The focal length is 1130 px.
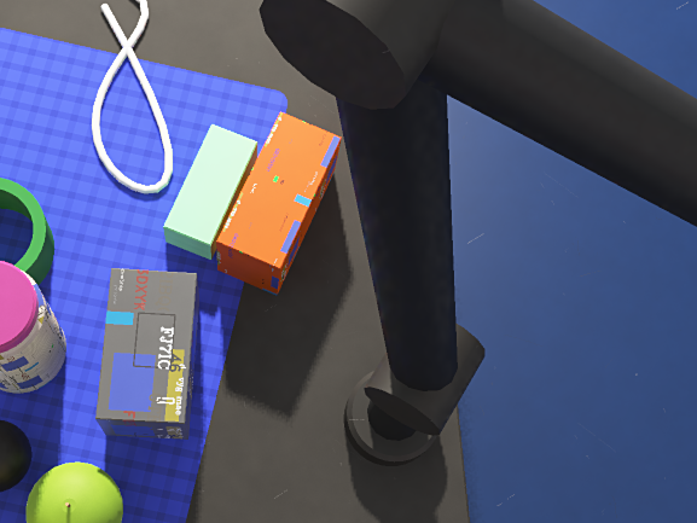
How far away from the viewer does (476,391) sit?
1606 mm

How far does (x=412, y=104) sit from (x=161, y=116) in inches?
23.98

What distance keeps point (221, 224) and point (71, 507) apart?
264 mm

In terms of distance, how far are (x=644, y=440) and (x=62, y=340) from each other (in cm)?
97.6

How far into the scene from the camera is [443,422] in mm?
752

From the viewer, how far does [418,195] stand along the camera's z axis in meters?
0.50

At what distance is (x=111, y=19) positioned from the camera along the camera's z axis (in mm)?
1031

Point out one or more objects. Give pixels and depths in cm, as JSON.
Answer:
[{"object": "block", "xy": [210, 191], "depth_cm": 95.4}]

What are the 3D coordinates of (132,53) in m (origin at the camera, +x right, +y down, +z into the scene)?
(-0.196, -0.188, 1.023)

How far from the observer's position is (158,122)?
3.297 ft

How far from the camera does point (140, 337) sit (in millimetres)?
872

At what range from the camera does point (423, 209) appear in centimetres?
51.1

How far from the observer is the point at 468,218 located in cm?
168.9

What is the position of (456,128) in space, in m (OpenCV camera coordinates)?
(0.165, -0.204, 1.734)

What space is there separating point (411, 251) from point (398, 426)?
0.33 meters
